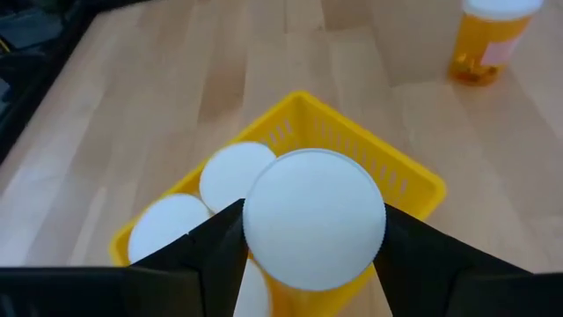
From where the camera is, is the point at <377, 222> the more distant one compared to the point at <343, 60>? No
Which is at less depth: the point at <364, 89> or the point at <62, 154>? The point at <364, 89>
Where along the depth axis is the point at <339, 56>, counting from the camera? A rough figure will do. 11 inches
Which is farther out, the point at <454, 38> or the point at <227, 232>? The point at <454, 38>
I need the actual distance from the point at <62, 154> to the point at <454, 38>, not the on-screen one. A rough figure will do. 17 inches
